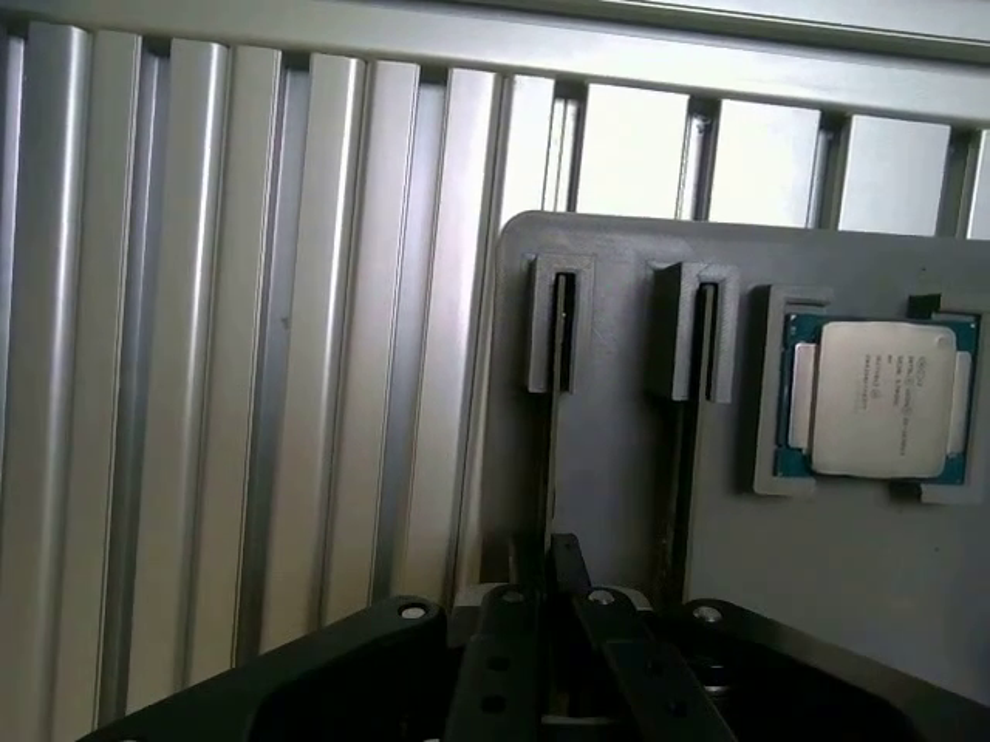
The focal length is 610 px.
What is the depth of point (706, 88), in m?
0.177
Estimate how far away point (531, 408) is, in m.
0.177
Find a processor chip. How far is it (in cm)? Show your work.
Pixel: (882, 416)
Edge pixels: (877, 476), (889, 322)
Apparent size = √((889 - 877)² + (476 - 322)²) = 154 px
Physical size ≈ 4.2 cm
Distance = focal length × physical size / apparent size = 610 × 4.2 / 154 = 16.6 cm
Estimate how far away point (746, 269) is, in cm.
17.3
